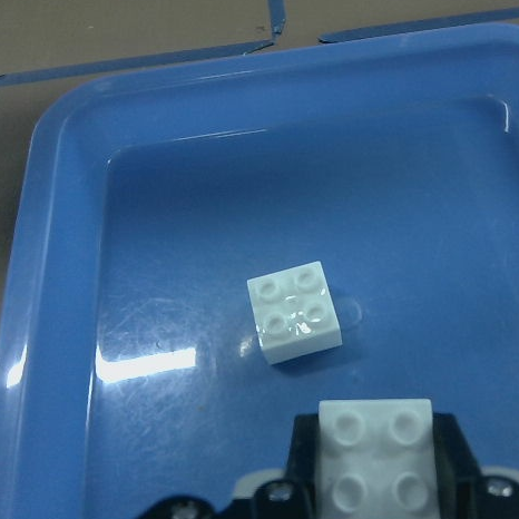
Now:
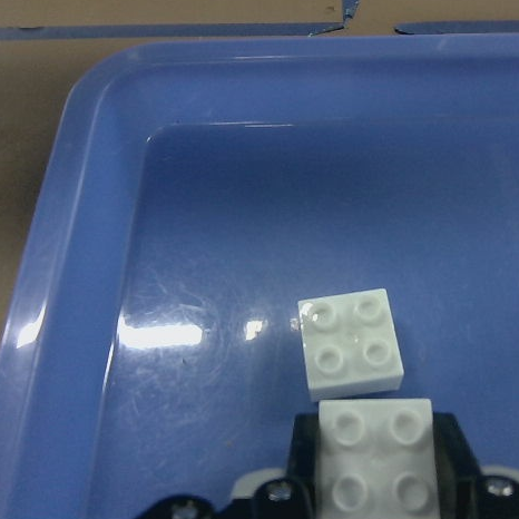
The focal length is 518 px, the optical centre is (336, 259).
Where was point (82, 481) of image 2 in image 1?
[79, 453]
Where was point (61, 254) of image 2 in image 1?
[40, 265]
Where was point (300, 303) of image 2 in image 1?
[249, 282]
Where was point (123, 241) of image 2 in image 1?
[94, 251]
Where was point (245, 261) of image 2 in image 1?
[203, 255]
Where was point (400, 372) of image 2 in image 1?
[337, 327]
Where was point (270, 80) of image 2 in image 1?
[208, 98]
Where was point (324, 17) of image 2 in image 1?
[256, 36]
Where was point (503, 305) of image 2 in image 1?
[427, 265]
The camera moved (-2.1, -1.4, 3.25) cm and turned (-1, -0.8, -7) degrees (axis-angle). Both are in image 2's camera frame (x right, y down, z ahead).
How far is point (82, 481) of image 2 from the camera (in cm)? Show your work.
In image 1: (79, 453)
Lens distortion: small
With the camera's turn undone = (79, 453) rotated by (1, 0.8, 7) degrees = (69, 410)
Parallax in y = 410 - 481 = -71 px
Pixels from centre = 410 - 259 = 151 px
Depth = (focal length * move down - pixels from centre * move ahead) / parallax = (518 * (-1.4) - 151 * 3.25) / (-71) = (-725.2 - 490.75) / (-71) = -1215.95 / (-71) = 17.1 cm
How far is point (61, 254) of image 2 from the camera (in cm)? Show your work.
In image 1: (40, 265)
Lens distortion: small
With the camera's turn undone = (40, 265) rotated by (1, 0.8, 7) degrees = (51, 221)
Parallax in y = 221 - 254 = -33 px
Pixels from centre = 221 - 259 = -38 px
Depth = (focal length * move down - pixels from centre * move ahead) / parallax = (518 * (-1.4) - (-38) * 3.25) / (-33) = (-725.2 - (-123.5)) / (-33) = -601.7 / (-33) = 18.2 cm
